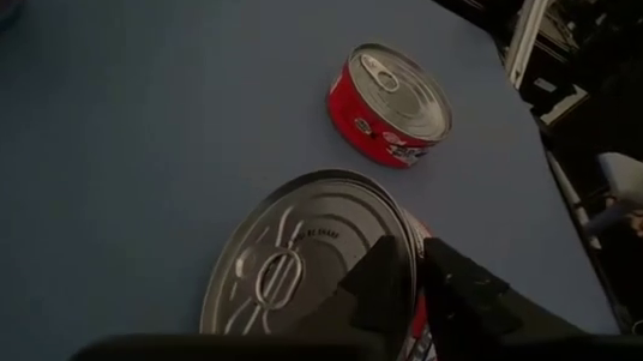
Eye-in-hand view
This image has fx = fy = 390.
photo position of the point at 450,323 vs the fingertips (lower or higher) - lower
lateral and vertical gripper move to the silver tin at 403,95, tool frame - right: 0.6 centimeters, then up: 2.6 centimeters
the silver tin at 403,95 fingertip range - 17.1 centimeters
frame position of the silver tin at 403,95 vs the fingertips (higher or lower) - higher
